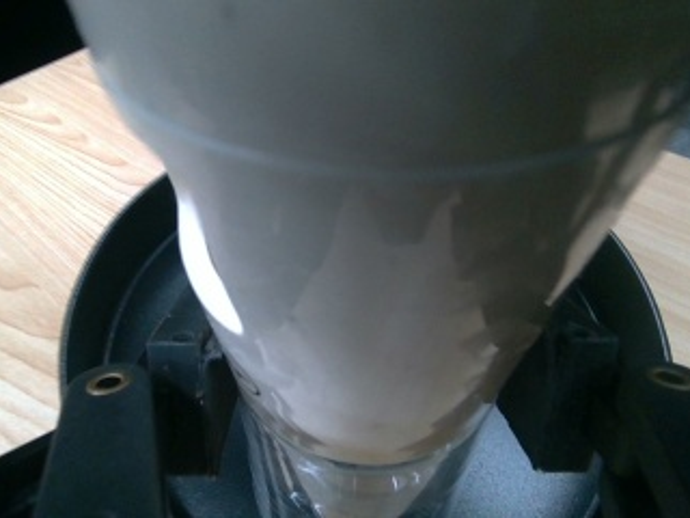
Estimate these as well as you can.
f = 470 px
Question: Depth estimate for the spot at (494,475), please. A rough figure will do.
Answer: About 194 mm from the camera.

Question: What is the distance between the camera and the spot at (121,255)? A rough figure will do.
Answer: The depth is 232 mm.

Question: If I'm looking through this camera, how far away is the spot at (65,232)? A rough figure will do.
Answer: 271 mm, roughly.

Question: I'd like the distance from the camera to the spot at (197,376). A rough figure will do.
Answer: Depth: 70 mm.

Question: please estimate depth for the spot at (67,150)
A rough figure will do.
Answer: 319 mm.

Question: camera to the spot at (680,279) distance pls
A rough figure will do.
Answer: The camera is 266 mm from the spot at (680,279).

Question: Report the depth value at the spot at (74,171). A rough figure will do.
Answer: Close to 305 mm.

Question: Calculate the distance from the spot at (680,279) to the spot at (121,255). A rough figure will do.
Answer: About 299 mm apart.

